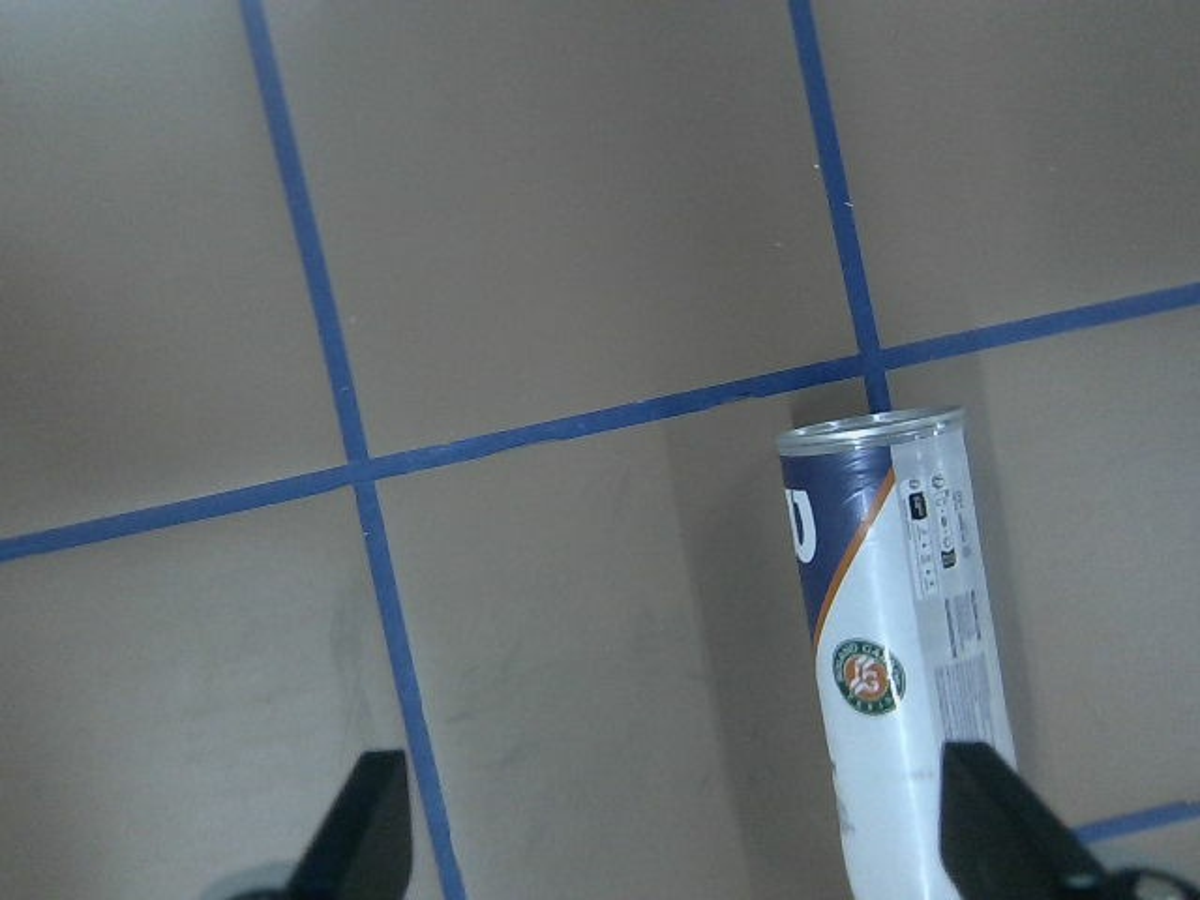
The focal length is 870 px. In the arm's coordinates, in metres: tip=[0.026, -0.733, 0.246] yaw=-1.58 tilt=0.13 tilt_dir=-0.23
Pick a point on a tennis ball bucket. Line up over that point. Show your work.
Tennis ball bucket: pixel (897, 657)
Spot straight below the gripper: (621, 591)
Offset right in the picture ≈ 0.102 m
Offset up in the picture ≈ -0.018 m
Picture right, in the arm's axes = (cos(yaw), sin(yaw)) = (cos(-1.58), sin(-1.58)) = (-0.009, -1.000)
Picture up, in the arm's axes = (-sin(yaw), cos(yaw)) = (1.000, -0.009)
Move = offset right × picture right + offset up × picture up = 0.102 × (-0.009, -1.000) + (-0.018) × (1.000, -0.009) = (-0.019, -0.102) m
New position = tip + move = (0.026, -0.733) + (-0.019, -0.102) = (0.007, -0.835) m
Length of the move = √((-0.019)² + (-0.102)²) = 0.104 m
Lined up before moving (within 0.02 m)? 0.104 ≥ 0.02, so no
